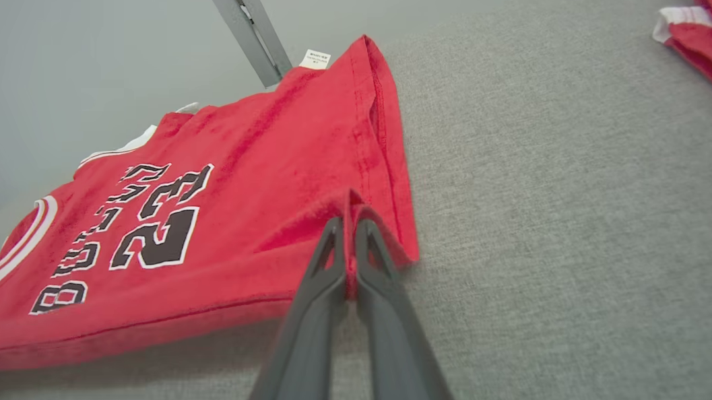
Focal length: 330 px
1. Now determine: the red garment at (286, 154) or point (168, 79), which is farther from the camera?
I think point (168, 79).
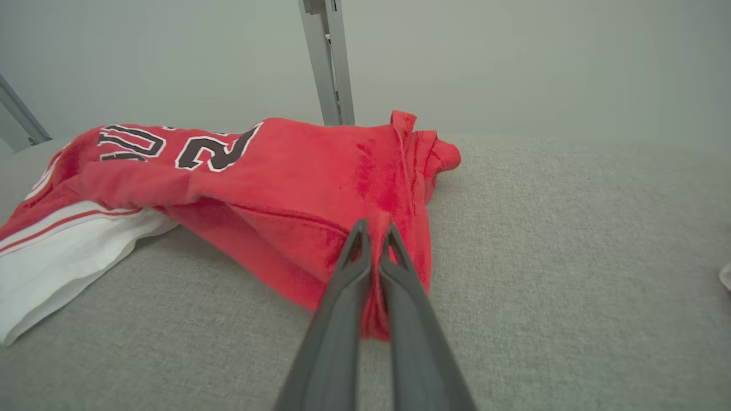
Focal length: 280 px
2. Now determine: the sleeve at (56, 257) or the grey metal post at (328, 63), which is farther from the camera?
I think the grey metal post.
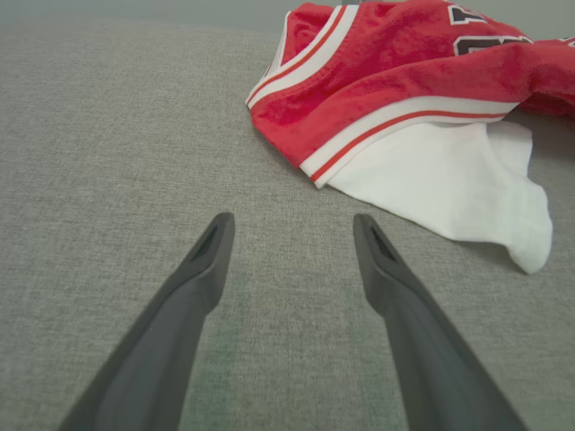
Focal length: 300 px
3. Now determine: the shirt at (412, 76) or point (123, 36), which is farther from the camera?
I think point (123, 36).
